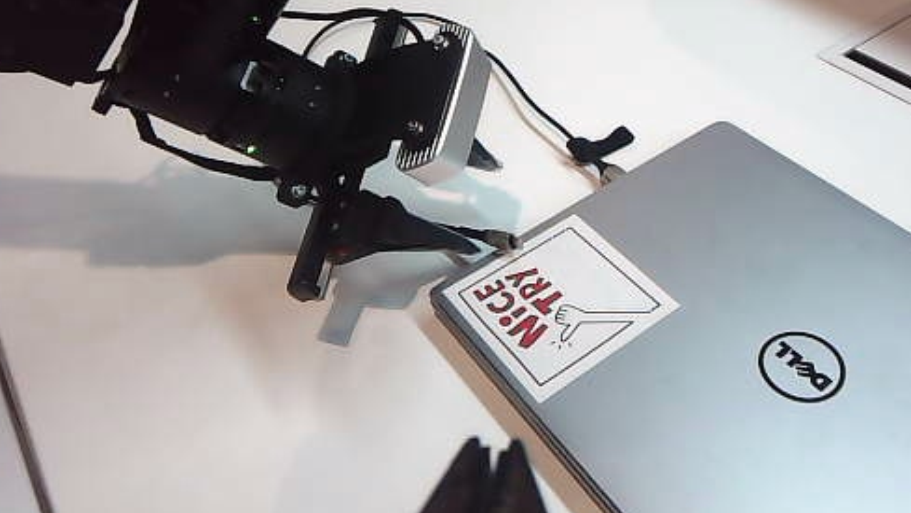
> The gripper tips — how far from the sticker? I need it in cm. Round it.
35 cm.
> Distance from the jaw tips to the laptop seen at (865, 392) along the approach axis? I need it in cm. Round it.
22 cm.
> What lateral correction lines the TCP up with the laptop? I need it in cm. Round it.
Right by 14 cm.
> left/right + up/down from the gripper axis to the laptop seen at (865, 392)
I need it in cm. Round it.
Right by 14 cm, down by 22 cm.
